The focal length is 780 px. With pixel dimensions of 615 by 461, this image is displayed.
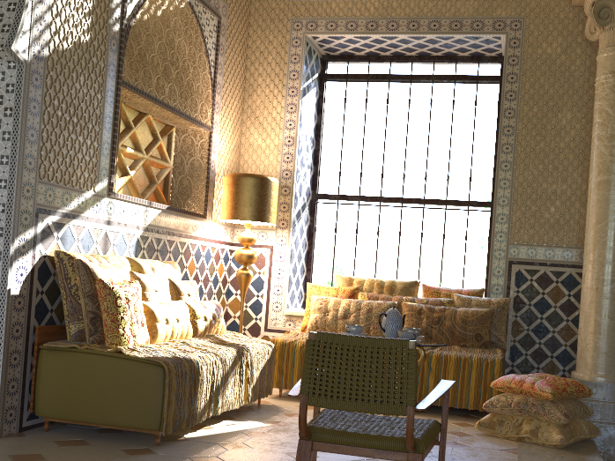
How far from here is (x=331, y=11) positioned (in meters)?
11.2

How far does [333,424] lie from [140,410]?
98.8 inches

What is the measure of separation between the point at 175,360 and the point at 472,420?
3919mm

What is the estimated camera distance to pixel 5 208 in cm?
654

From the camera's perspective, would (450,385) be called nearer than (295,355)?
Yes

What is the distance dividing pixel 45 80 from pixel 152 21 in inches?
83.3

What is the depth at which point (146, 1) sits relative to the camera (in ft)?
28.1

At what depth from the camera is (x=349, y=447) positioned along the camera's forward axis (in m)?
4.38

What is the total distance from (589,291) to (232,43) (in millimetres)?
5781

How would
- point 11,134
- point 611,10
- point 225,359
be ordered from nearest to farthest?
point 11,134 → point 225,359 → point 611,10

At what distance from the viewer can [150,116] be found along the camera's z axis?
9.33 metres

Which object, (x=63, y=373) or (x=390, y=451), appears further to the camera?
(x=63, y=373)

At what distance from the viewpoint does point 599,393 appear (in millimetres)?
8916

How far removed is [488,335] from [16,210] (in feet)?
18.9

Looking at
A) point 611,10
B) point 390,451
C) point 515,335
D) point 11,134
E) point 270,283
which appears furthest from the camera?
point 270,283

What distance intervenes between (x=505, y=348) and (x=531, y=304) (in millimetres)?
836

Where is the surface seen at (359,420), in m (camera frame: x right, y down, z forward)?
(0.32, 1.17, 4.71)

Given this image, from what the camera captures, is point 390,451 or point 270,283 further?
point 270,283

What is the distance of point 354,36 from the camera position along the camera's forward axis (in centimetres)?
1120

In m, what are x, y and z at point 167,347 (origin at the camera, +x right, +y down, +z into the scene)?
(-1.30, 1.09, 7.28)

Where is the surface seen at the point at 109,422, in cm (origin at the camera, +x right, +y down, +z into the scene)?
(-166, 162, 658)

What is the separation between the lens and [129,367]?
656cm

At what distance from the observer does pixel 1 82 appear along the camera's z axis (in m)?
6.67
